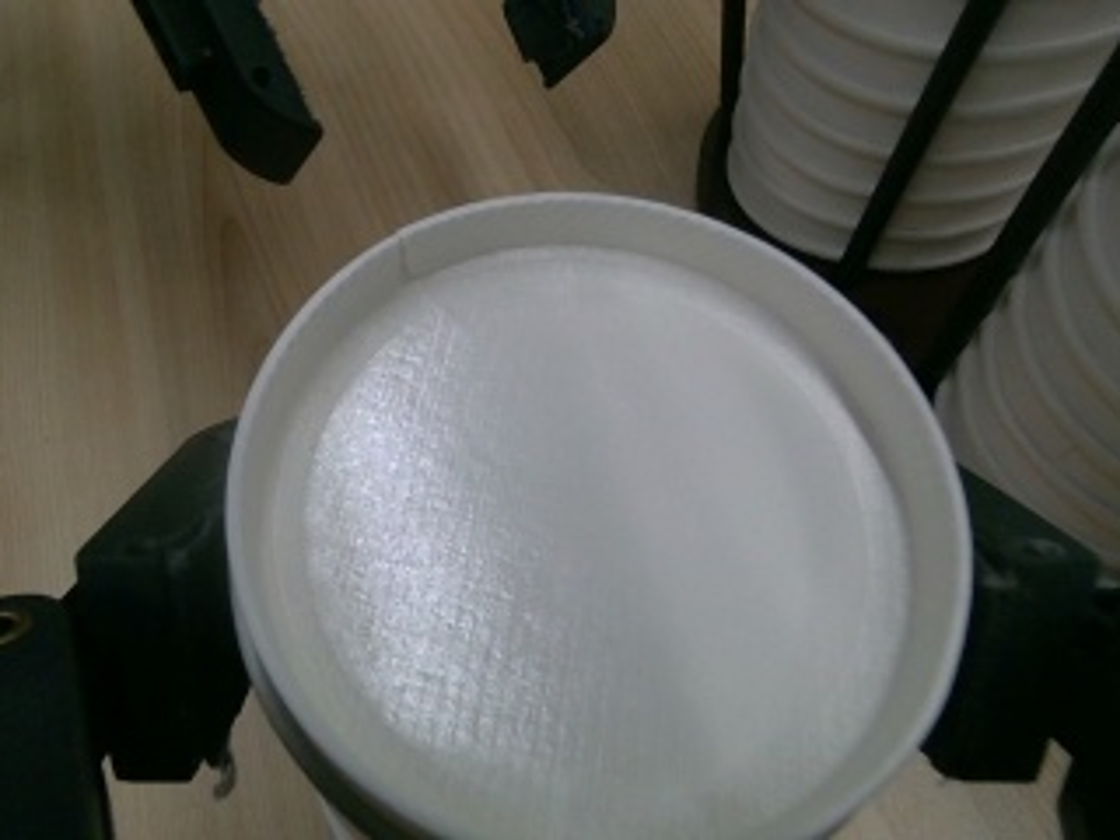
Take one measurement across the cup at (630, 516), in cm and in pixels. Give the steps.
Real size ~ 7.2 cm
Endpoints: (229, 516), (964, 516)
Size in the image = 964 - 229 = 735 px
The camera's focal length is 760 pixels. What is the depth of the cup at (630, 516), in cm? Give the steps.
Depth = focal length * real size / size in the image = 760 * 7.2 / 735 = 7.4 cm
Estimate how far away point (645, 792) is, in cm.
6.9
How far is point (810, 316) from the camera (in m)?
0.087
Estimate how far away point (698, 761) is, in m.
0.070
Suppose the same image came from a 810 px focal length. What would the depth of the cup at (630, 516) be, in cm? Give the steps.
Depth = focal length * real size / size in the image = 810 * 7.2 / 735 = 7.9 cm
